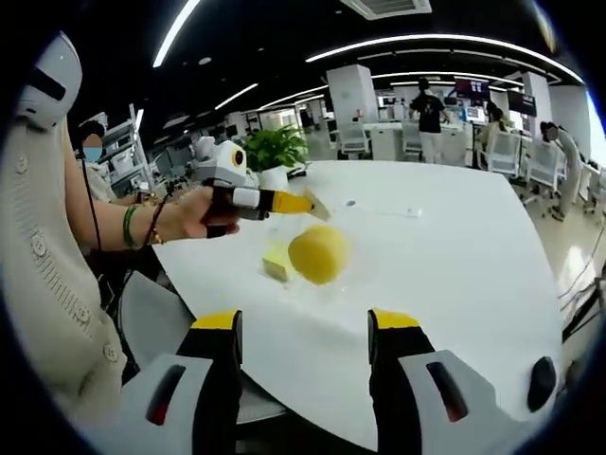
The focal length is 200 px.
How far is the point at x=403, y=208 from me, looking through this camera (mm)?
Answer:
~601 millimeters
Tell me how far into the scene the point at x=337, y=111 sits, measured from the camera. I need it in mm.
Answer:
~5086 millimeters
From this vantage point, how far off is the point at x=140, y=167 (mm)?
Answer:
~1642 millimeters
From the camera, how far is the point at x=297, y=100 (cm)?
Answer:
~505.2 centimeters
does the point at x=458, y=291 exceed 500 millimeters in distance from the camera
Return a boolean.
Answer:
false
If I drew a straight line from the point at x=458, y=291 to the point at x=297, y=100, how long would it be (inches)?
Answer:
~239.8 inches
